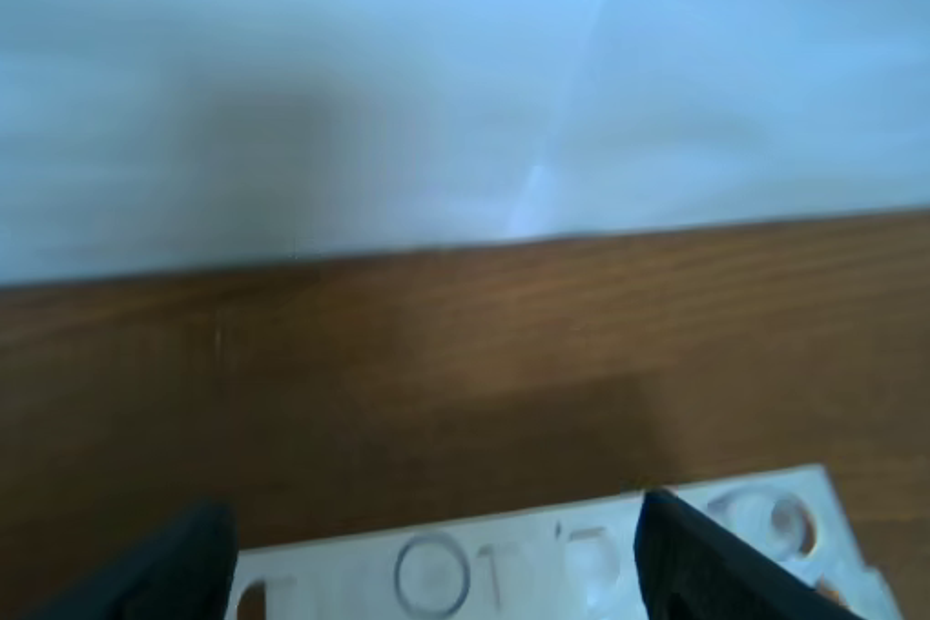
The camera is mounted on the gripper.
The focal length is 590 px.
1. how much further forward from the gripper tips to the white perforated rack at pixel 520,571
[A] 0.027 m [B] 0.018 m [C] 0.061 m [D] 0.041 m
D
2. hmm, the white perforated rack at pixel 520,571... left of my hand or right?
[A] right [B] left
A
